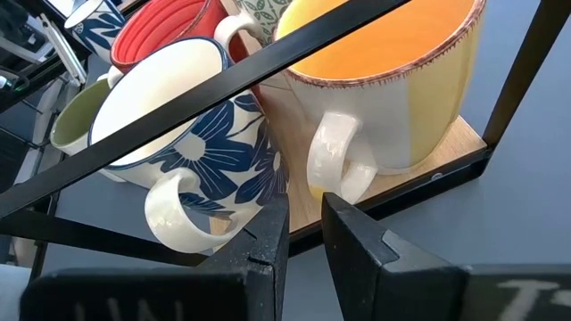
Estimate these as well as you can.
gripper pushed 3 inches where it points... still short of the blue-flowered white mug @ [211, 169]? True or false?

False.

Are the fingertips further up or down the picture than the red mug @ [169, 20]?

Down.

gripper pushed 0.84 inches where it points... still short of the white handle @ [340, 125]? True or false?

True.

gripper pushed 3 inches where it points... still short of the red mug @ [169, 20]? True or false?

True.

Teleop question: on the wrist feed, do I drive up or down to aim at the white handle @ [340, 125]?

Up.

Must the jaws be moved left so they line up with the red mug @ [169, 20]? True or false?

True.

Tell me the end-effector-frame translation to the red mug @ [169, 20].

4.1 inches to the left, 3.2 inches up, 6.4 inches forward.

